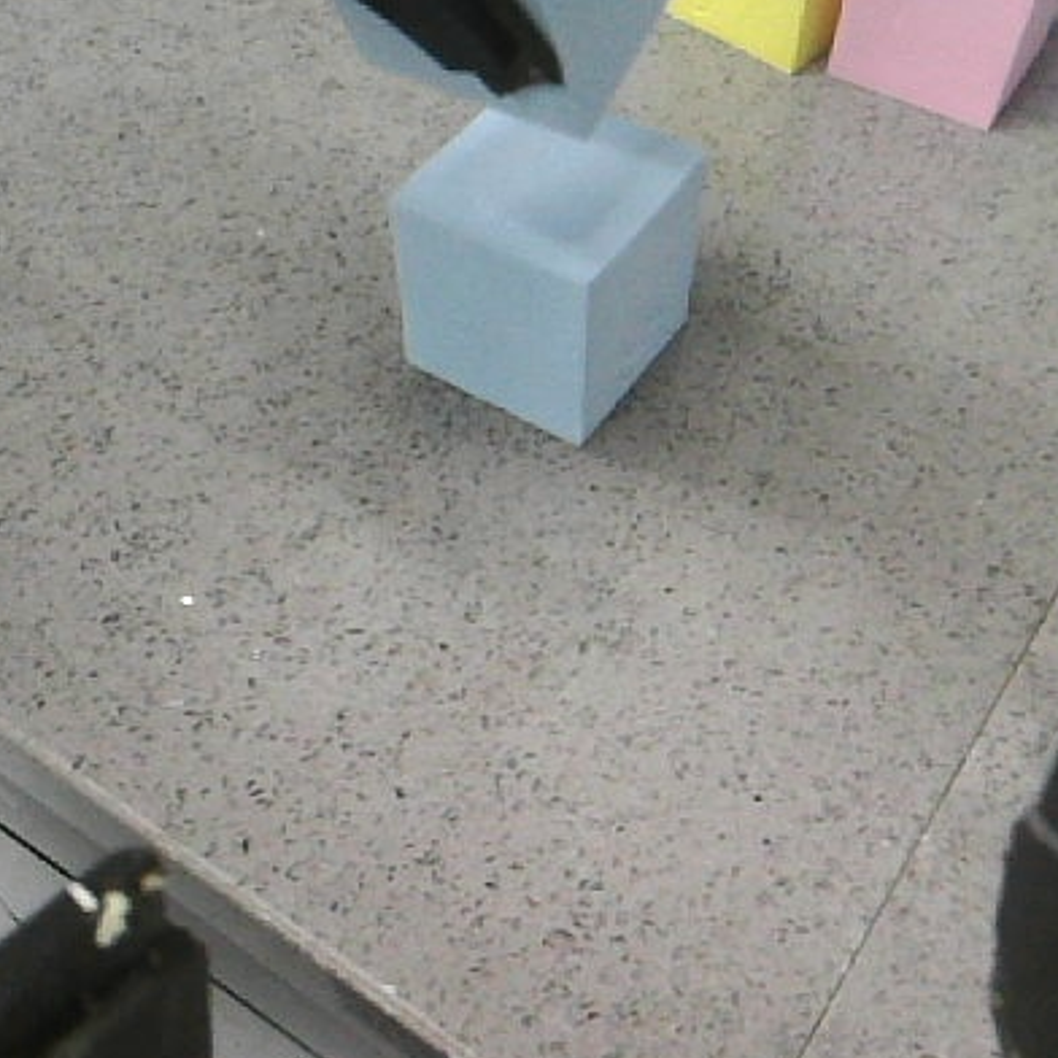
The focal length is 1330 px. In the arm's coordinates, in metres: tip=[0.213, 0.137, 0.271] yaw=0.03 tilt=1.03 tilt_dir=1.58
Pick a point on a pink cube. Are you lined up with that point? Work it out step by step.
Pink cube: at (940, 33)
Spot straight below the gripper: below the picture
Gap right in the picture ≈ 0.121 m
Gap up in the picture ≈ 0.358 m
Picture right, in the arm's axes = (cos(yaw), sin(yaw)) = (cos(0.03), sin(0.03)) = (1.000, 0.030)
Picture up, in the arm's axes = (-sin(yaw), cos(yaw)) = (-0.030, 1.000)
Move = gap right × picture right + gap up × picture up = 0.121 × (1.000, 0.030) + 0.358 × (-0.030, 1.000) = (0.110, 0.362) m
Goal = tip + move = (0.213, 0.137) + (0.110, 0.362) = (0.323, 0.499) m
Distance to move = √(0.110² + 0.362²) = 0.378 m
Lined up (within 0.02 m)? 0.378 ≥ 0.02, so no
